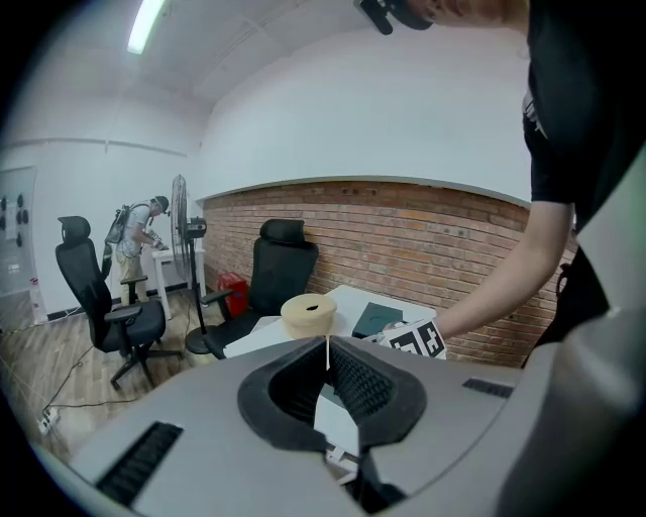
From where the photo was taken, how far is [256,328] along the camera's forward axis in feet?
2.735

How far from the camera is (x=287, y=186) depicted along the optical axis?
45.96 inches

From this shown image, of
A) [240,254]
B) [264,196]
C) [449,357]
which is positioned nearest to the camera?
[449,357]

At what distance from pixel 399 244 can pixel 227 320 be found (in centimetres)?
124.0

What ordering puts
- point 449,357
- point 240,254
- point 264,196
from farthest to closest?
point 240,254
point 264,196
point 449,357

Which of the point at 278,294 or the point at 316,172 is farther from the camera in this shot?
the point at 278,294

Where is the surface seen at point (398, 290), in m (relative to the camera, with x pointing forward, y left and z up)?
(0.887, -0.446, -0.188)

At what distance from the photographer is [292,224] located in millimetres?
993

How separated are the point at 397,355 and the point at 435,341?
198 millimetres

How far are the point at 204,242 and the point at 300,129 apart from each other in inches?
83.73

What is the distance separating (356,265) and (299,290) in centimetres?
42.0

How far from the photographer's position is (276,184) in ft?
3.663

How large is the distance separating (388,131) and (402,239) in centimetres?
63.1

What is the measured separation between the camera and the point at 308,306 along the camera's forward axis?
0.547 metres

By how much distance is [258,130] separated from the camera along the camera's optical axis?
109.7 cm

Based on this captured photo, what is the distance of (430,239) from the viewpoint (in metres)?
0.772

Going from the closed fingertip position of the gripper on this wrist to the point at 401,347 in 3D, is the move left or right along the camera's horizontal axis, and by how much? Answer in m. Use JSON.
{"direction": "right", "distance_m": 0.111}

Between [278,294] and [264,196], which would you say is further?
[264,196]

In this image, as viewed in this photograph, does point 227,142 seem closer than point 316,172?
No

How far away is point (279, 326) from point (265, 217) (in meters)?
1.076

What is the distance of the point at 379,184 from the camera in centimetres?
85.9

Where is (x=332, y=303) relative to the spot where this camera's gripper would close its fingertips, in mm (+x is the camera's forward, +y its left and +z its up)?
(459, -16, -113)

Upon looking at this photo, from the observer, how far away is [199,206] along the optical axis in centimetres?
189.8

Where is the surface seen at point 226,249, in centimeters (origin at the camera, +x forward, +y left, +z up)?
(167.9, 122.5, 12.6)

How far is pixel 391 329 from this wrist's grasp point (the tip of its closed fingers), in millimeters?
184

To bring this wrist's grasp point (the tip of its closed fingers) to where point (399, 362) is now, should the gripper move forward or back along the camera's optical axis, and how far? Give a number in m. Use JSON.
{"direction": "back", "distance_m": 0.047}

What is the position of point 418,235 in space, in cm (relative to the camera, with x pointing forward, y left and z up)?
(80.0, -53.3, 14.1)
